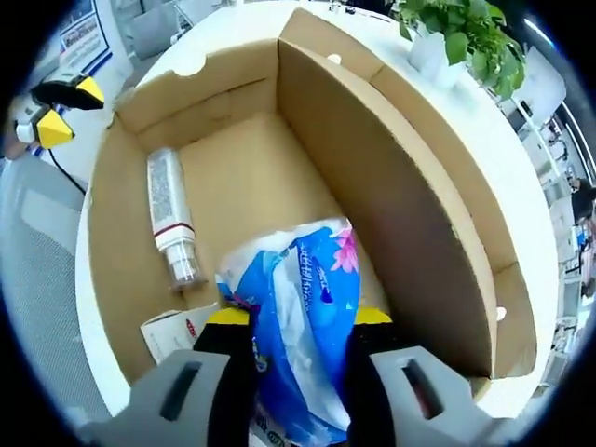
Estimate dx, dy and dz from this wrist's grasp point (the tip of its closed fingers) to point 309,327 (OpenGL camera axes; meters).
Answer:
(-0.007, 0.015, 0.061)

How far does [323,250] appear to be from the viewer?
83 millimetres

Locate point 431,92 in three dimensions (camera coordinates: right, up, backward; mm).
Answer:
(265, 255, -261)

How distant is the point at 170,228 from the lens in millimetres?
116

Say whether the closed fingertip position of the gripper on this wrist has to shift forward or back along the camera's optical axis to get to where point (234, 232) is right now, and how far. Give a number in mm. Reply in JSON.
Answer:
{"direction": "forward", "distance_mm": 19}

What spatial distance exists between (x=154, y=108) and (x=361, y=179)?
17.3 cm

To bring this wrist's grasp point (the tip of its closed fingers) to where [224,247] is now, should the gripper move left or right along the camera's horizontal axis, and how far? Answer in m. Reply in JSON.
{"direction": "left", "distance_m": 0.068}

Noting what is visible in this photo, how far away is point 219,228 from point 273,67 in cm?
14.9

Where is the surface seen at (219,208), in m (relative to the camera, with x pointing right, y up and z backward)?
(-0.065, 0.010, -0.152)

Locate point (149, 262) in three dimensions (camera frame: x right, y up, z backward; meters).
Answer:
(-0.100, -0.028, -0.101)

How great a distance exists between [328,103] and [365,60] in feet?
0.460

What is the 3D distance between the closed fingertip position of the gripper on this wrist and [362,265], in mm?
46

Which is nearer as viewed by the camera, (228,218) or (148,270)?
(148,270)

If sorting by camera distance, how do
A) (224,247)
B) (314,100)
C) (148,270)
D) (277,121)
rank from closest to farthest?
(148,270)
(314,100)
(224,247)
(277,121)

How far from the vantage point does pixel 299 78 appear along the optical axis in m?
0.123

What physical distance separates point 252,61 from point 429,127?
19.3cm

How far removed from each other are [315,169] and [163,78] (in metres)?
0.155

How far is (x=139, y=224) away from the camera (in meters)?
0.103

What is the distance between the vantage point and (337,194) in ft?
0.506

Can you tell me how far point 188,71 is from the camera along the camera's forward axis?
0.335 ft

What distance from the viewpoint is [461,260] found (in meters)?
0.064

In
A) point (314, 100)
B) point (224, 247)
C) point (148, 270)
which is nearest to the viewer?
point (148, 270)

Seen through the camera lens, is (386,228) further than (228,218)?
No

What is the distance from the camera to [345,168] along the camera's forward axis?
128mm

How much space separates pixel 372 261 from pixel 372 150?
0.085 meters

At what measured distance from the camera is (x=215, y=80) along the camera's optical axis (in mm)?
121
